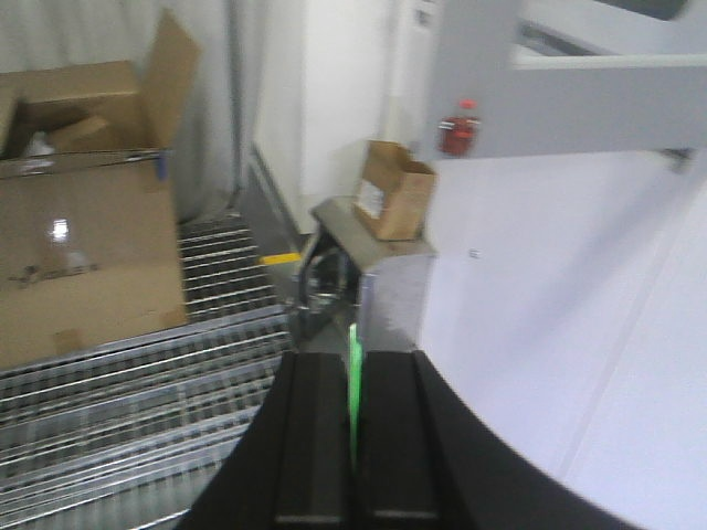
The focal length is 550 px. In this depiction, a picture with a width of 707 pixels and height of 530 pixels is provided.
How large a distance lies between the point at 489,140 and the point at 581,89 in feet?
0.332

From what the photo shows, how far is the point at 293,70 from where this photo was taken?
165.2 cm

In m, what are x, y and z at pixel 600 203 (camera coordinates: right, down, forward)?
(0.396, -0.066, 0.881)

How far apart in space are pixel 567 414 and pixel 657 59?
717mm

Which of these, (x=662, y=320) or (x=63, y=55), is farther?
(x=63, y=55)

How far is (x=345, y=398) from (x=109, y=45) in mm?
1741

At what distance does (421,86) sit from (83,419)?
1.108 metres

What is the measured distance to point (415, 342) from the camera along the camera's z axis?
1.706 meters

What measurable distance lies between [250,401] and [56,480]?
0.416m

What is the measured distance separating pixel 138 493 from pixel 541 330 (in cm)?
87.4

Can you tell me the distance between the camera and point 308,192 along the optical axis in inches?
72.84

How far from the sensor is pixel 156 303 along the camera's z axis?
1.353 metres

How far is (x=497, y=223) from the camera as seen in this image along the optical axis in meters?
1.172

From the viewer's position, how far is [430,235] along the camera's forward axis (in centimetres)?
149.5

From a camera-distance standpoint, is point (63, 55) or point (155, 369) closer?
point (155, 369)

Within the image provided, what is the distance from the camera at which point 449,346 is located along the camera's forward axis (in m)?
1.496

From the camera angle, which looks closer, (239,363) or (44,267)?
(44,267)

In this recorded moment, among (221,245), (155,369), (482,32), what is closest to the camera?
(482,32)

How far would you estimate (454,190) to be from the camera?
1327 millimetres

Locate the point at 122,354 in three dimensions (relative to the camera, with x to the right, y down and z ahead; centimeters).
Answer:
(-56.7, 27.2, 135.7)

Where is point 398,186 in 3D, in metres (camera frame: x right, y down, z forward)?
(0.116, -0.149, 1.380)

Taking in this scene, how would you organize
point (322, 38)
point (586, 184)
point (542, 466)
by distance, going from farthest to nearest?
point (322, 38), point (542, 466), point (586, 184)

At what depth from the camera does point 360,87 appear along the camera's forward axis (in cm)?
166.7
